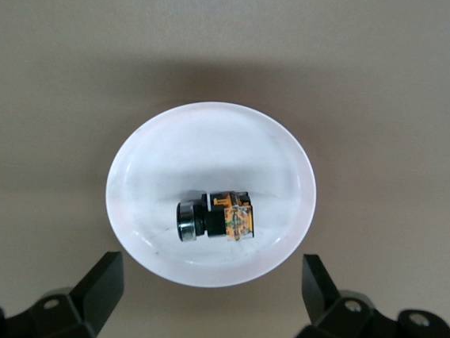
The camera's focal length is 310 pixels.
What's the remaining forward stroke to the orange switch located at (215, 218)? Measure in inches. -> 3.9
